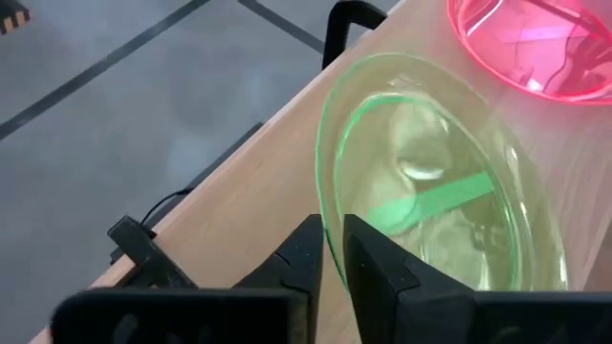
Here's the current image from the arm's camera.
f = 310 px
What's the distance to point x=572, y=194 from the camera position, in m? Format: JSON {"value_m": 0.188}
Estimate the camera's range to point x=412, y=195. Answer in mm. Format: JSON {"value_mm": 181}
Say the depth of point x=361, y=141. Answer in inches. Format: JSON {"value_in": 7.7}
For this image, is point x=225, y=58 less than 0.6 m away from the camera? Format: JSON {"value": false}
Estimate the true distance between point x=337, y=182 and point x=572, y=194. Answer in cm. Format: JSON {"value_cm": 14.6}
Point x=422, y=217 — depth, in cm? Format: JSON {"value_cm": 17.7}
